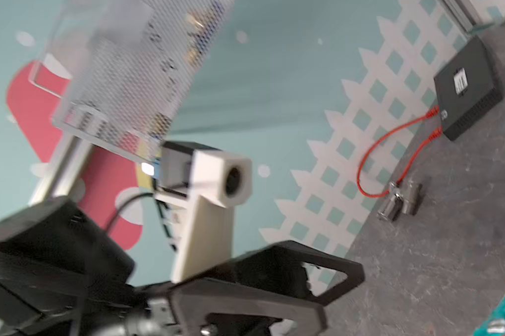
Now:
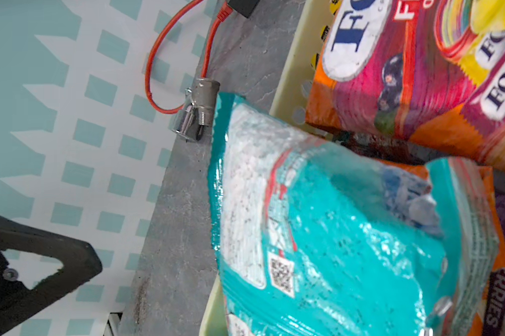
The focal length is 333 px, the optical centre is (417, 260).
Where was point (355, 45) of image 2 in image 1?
out of view
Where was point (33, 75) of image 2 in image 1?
[297, 165]
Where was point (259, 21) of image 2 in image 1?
[463, 146]
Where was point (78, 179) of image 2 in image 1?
[298, 235]
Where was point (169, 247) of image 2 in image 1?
[353, 298]
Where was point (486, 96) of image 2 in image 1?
out of view
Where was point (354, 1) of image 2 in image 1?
out of view
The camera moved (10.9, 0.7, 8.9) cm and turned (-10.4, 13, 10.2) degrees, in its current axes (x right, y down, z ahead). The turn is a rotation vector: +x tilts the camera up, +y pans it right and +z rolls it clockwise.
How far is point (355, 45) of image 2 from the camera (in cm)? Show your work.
Match in image 1: out of view, so can't triangulate
Depth ≈ 15.4 cm
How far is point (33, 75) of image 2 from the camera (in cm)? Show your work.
Match in image 1: (297, 165)
Lens distortion: small, but non-square pixels can throw off triangulation
Depth ≈ 43.1 cm
